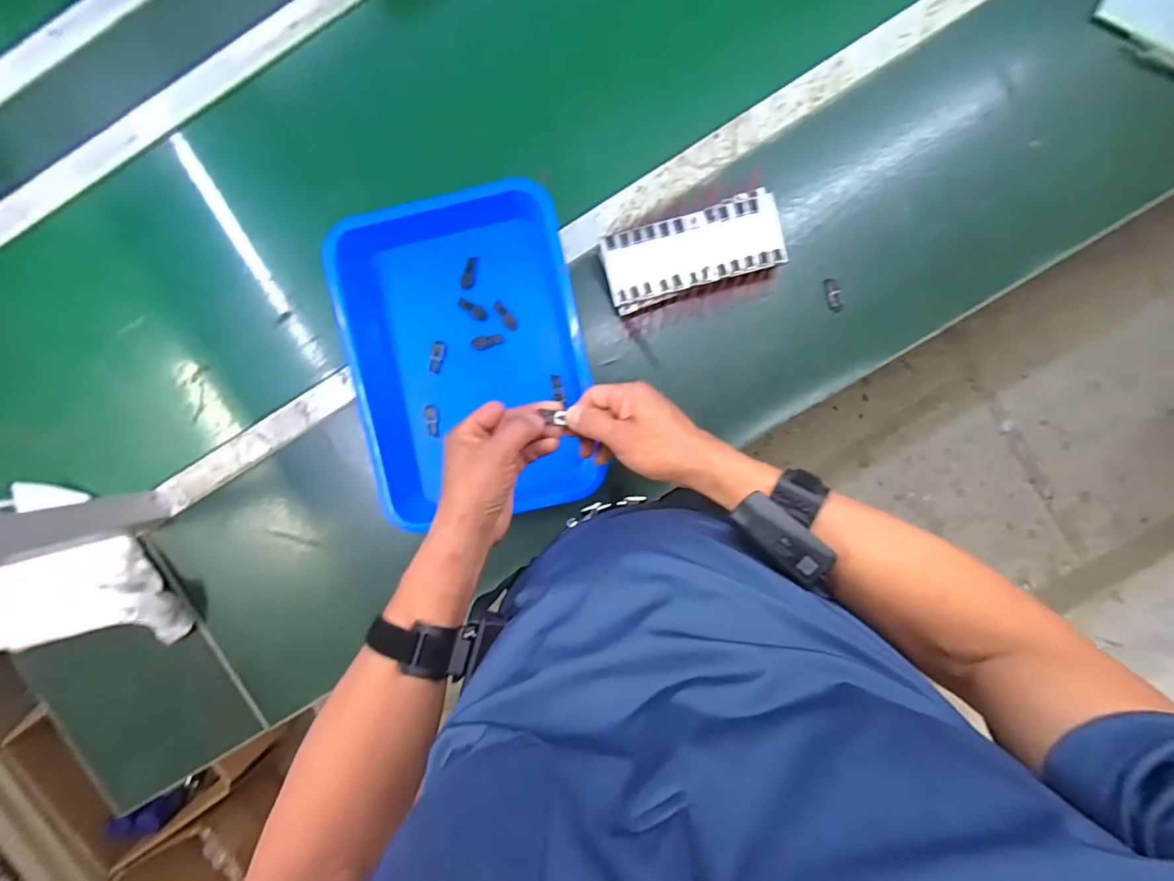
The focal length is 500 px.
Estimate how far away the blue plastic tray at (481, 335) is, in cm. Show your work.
Endpoints: (446, 193), (518, 513)
Real size: about 38.9 cm
Apparent size = sqrt((518 - 446)^2 + (513 - 193)^2) = 328 px
Distance from the camera = focal length * real size / apparent size = 500 * 38.9 / 328 = 59.3 cm
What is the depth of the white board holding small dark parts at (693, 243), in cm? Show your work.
Endpoints: (606, 279), (780, 224)
Real size: about 21.3 cm
Apparent size = sqrt((780 - 606)^2 + (279 - 224)^2) = 182 px
Distance from the camera = focal length * real size / apparent size = 500 * 21.3 / 182 = 58.5 cm
